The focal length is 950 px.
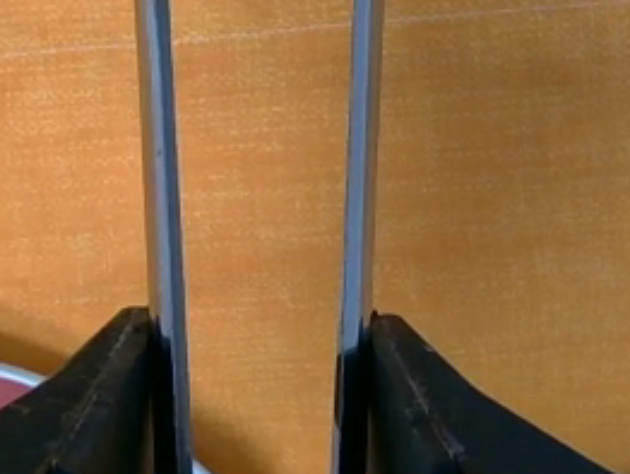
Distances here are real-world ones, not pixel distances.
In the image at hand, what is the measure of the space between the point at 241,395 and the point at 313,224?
0.053 metres

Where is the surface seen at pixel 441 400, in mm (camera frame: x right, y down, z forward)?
(13, 18, 104)

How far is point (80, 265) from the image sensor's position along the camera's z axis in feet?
0.839

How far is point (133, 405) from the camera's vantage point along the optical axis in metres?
0.117

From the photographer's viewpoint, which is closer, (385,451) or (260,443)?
(385,451)

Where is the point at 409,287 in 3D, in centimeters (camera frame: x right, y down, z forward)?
(2.5, 1.3, 25.8)

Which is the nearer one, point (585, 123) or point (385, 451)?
point (385, 451)

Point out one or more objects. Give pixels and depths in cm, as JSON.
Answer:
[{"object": "orange placemat", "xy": [580, 179], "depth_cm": 24.9}]

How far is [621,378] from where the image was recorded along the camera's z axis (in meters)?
0.266

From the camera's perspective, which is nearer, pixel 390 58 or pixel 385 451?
pixel 385 451

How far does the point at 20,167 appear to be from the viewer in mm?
248

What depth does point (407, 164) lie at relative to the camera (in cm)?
24.9

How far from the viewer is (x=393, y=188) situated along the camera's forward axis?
0.250 metres

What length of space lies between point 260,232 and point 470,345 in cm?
6.5

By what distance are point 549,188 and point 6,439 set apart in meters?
0.185

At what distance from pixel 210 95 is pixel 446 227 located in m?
0.071

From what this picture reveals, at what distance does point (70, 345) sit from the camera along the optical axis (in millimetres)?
261

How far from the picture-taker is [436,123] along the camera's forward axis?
245 mm
